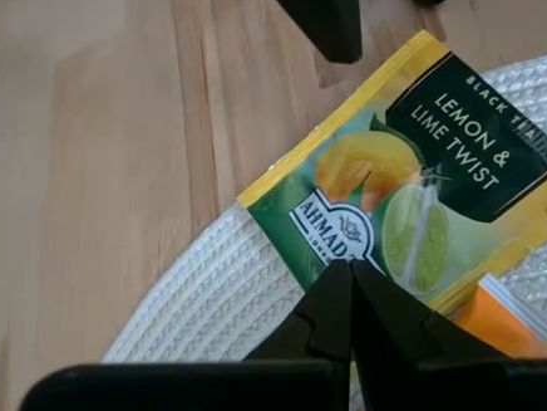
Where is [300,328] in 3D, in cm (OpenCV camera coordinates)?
(0.5, 2.0, 6.7)

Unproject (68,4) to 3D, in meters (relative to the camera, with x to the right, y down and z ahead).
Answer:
(-0.090, -0.089, 0.191)

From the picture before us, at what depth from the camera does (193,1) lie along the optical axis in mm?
156

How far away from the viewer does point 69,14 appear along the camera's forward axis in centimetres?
18.8

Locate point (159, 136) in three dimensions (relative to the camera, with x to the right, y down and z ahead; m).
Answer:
(-0.039, -0.024, 0.146)

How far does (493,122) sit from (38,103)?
0.580 ft

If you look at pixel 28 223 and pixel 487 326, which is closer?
pixel 487 326

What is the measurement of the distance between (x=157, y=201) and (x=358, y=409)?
89 millimetres

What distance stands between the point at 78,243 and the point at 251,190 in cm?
7.2

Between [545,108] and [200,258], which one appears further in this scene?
[200,258]

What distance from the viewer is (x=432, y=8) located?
0.112 meters

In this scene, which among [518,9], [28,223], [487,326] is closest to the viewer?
[487,326]

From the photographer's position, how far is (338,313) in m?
0.072

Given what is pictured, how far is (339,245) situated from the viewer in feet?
0.339

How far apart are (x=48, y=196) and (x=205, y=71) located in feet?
0.256

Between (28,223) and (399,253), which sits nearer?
(399,253)

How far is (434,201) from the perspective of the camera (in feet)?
0.312

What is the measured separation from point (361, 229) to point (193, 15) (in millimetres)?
106

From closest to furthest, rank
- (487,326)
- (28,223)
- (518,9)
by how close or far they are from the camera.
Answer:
(487,326) → (518,9) → (28,223)

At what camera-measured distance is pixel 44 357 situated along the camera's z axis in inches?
5.69

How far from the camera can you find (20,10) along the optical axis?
206mm

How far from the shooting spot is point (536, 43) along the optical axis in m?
0.097

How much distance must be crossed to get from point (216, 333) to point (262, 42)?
0.305 ft
